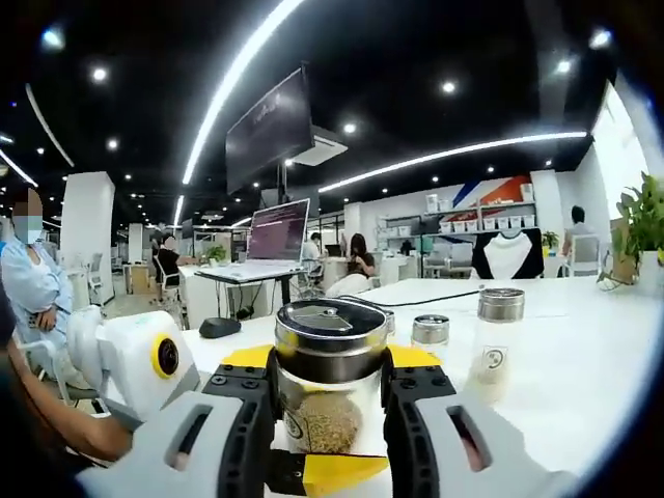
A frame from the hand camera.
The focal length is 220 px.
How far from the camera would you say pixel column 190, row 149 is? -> 299 cm, roughly.
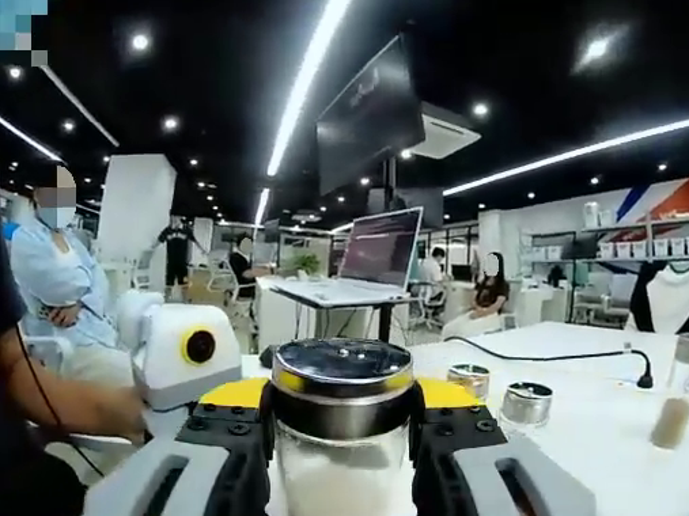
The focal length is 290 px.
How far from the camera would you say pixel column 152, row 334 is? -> 14 cm, roughly.
